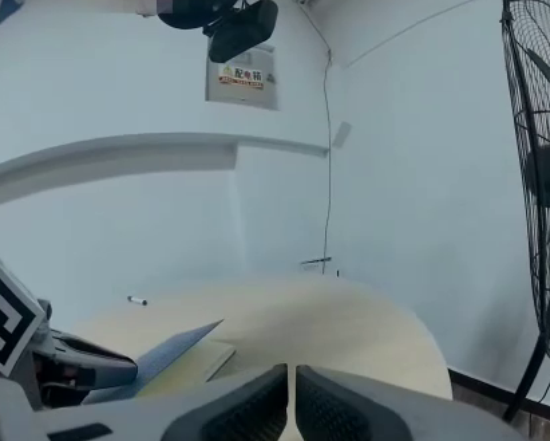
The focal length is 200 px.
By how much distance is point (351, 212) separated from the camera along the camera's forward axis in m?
1.446

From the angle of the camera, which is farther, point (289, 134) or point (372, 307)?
point (289, 134)

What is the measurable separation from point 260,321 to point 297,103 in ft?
4.729

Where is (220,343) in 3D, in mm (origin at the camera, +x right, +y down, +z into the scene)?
(-105, 218, 317)

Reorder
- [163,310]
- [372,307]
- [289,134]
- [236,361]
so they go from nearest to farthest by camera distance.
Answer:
[236,361] < [372,307] < [163,310] < [289,134]

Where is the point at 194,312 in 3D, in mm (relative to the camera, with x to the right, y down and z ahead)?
(-220, 238, 487)

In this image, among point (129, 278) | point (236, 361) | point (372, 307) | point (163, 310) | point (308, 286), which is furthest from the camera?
point (129, 278)

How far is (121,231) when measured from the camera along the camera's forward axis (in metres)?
0.979

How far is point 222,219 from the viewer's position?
1257mm

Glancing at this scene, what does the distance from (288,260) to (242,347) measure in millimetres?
1047

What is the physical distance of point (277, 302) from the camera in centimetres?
51.5

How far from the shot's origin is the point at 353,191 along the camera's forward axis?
141.8 cm

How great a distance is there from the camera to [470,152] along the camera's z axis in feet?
2.468

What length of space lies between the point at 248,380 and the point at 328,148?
158.2cm

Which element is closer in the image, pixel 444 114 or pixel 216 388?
pixel 216 388

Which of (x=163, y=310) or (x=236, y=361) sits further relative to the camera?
(x=163, y=310)

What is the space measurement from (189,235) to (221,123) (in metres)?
0.656

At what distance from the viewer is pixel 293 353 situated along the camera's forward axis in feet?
0.897

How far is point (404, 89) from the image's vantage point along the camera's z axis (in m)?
1.028

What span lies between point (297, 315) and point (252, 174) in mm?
994

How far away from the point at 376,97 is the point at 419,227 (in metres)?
0.903

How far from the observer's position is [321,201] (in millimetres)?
1480

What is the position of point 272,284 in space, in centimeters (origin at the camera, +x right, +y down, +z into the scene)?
(-1.1, 22.6, 68.8)
